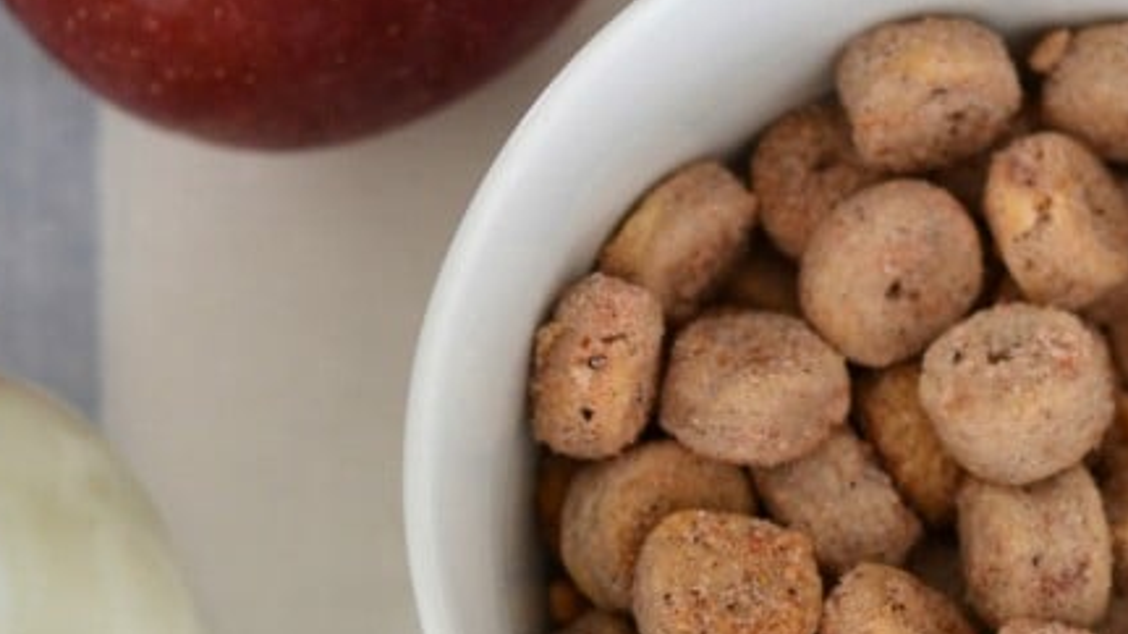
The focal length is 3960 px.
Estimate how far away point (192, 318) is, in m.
0.441
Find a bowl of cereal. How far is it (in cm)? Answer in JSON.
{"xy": [1061, 485], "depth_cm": 40.3}
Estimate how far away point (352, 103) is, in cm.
42.1
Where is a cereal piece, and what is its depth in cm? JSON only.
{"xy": [1016, 391], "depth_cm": 39.4}
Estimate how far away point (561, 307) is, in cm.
40.7
